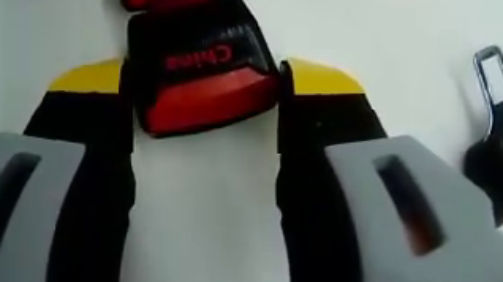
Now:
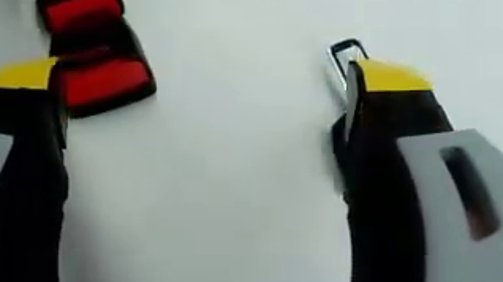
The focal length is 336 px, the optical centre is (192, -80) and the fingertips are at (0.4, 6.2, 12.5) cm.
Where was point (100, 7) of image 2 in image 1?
out of view
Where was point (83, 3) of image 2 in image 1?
out of view
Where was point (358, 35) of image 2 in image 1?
[498, 42]
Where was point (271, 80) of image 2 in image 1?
[413, 89]
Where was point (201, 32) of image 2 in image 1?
[330, 18]
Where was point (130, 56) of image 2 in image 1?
[256, 61]
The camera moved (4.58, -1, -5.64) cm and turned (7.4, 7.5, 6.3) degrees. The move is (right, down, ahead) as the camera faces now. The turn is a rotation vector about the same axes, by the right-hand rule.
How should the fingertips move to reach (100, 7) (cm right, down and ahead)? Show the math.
Match in image 1: out of view, so can't triangulate
Depth ≈ 19.1 cm
Right of the camera ≈ -5.5 cm
Down from the camera ≈ 5.2 cm
Offset = (right, down, depth) - fingertips = (-5.5, 5.2, 19.1) - (0.4, 6.2, 12.5) = (-5.9, -1.0, 6.6) cm
Between the fingers? no
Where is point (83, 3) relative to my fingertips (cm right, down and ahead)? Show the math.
Match in image 1: out of view, so can't triangulate
Depth ≈ 18.7 cm
Right of the camera ≈ -6.4 cm
Down from the camera ≈ 4.9 cm
Offset = (right, down, depth) - fingertips = (-6.4, 4.9, 18.7) - (0.4, 6.2, 12.5) = (-6.8, -1.3, 6.2) cm
Between the fingers? no
